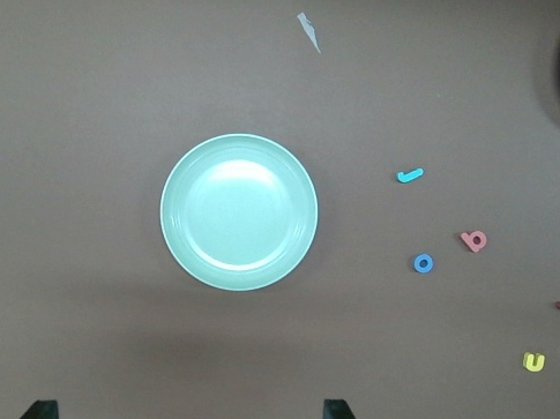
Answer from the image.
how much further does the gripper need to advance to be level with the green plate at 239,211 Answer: 426 millimetres
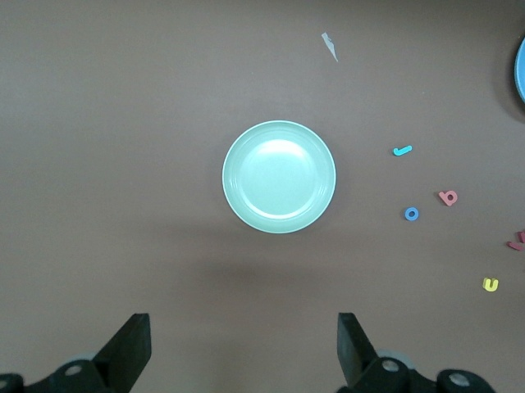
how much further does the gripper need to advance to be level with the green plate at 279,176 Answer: 418 millimetres
